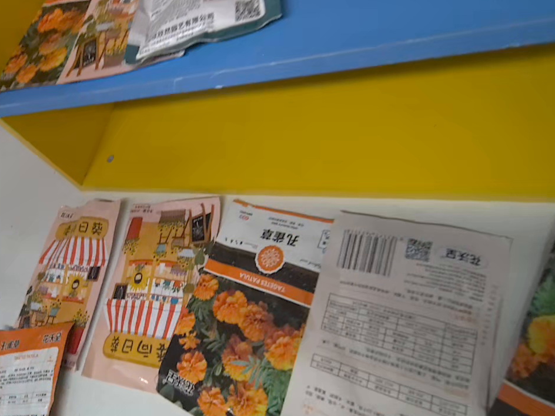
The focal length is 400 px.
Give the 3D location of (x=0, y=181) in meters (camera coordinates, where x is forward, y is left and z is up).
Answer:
(0.514, 0.409, 0.038)

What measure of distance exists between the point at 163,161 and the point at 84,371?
213 mm

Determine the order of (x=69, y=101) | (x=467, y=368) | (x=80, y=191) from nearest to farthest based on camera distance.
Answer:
1. (x=467, y=368)
2. (x=69, y=101)
3. (x=80, y=191)

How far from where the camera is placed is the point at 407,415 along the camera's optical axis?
265 millimetres

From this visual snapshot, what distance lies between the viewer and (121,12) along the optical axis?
0.314 metres

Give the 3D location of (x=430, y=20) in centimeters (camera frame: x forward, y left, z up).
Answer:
(21.7, -7.0, 8.4)

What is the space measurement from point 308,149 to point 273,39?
13.5 cm

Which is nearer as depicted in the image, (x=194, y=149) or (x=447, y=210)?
(x=447, y=210)

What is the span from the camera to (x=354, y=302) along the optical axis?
30.1 centimetres

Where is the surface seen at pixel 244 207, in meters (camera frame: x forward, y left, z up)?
(0.370, 0.034, 0.000)

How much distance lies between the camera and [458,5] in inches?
8.51

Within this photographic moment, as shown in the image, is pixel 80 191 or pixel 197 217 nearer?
pixel 197 217

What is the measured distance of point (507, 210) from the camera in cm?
31.2

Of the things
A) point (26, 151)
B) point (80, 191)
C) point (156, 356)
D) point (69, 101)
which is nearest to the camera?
point (69, 101)

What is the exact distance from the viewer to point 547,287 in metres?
0.281

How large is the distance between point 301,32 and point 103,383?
0.303 meters

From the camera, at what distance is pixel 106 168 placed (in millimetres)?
440

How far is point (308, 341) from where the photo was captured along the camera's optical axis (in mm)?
294

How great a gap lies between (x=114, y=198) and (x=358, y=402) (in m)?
0.315

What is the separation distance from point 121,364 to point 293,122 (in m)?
0.260

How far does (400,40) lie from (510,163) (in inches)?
5.77

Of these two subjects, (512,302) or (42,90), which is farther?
(42,90)

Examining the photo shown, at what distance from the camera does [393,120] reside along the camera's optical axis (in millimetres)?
359
